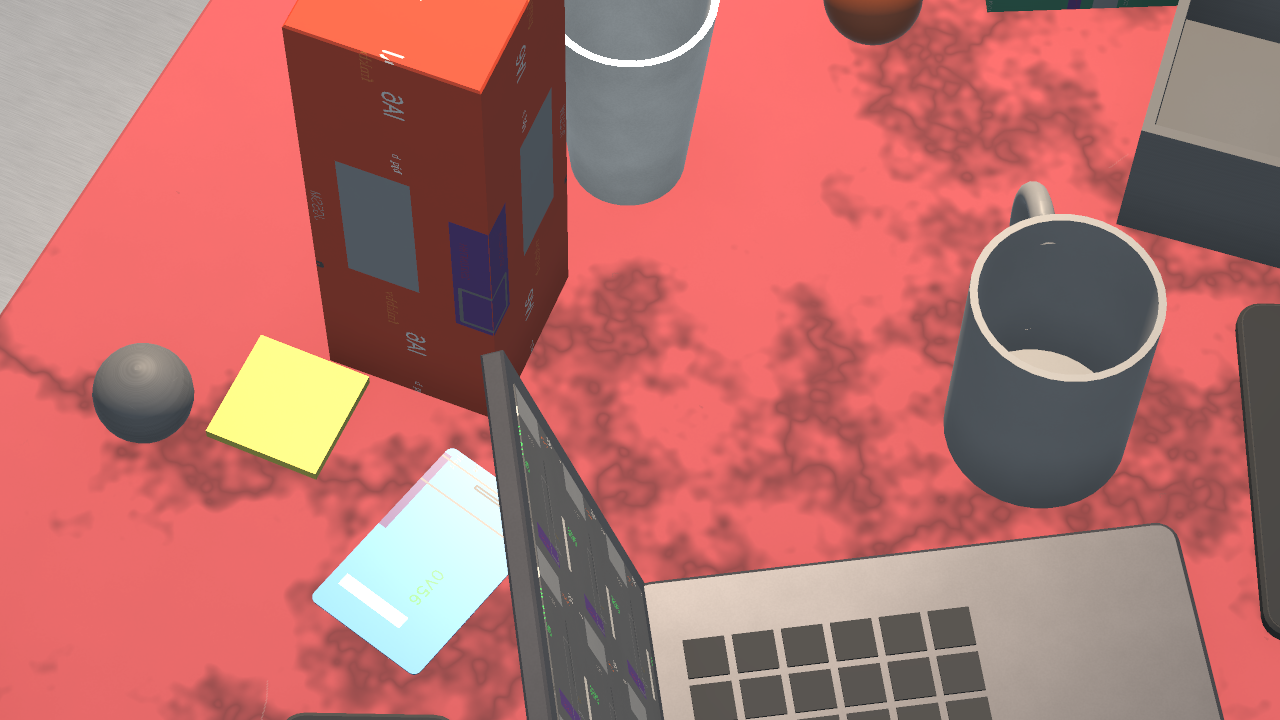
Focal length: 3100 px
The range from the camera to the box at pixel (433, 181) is 1.11 m.
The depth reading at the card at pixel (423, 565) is 1.21 m.
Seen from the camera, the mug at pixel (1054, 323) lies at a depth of 1.24 m.
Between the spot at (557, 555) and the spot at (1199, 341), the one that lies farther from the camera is the spot at (1199, 341).
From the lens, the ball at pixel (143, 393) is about 1.21 m away.
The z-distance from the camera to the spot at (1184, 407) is 1.25 m.
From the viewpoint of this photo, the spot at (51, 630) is 1.20 m away.
